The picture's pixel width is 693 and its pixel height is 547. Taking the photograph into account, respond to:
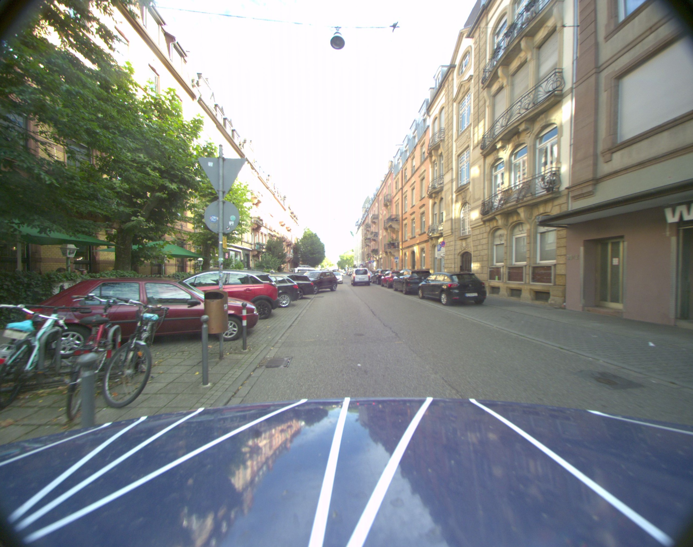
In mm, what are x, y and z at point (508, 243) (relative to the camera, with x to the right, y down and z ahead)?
(7788, -1585, 11760)

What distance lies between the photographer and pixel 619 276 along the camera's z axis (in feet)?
24.1

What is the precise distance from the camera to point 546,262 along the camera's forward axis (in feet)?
33.1

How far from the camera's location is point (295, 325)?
784cm

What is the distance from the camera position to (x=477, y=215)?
13.9 metres

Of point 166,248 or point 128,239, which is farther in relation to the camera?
point 166,248

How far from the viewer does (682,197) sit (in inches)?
195

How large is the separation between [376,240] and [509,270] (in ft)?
127

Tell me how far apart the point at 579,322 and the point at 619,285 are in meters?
1.85

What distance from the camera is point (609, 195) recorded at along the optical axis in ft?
24.1

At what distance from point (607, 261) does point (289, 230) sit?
5836 cm

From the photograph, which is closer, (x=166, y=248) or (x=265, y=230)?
(x=166, y=248)

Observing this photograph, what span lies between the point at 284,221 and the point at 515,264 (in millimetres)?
46215

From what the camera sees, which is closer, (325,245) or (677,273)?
(677,273)

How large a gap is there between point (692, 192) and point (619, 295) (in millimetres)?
3615

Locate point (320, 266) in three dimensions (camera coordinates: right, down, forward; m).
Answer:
(-8.96, -3.29, 79.65)

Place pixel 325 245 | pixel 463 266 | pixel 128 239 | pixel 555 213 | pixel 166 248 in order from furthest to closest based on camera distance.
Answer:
1. pixel 325 245
2. pixel 463 266
3. pixel 166 248
4. pixel 128 239
5. pixel 555 213

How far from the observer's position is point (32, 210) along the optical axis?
490cm

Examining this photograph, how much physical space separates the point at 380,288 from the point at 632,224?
52.6 feet

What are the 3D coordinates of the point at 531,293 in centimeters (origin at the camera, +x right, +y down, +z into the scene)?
(773, 72, 1022)

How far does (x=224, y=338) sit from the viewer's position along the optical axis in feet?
13.7

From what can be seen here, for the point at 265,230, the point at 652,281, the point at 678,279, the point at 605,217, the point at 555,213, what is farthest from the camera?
the point at 265,230

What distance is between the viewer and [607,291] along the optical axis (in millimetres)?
7846
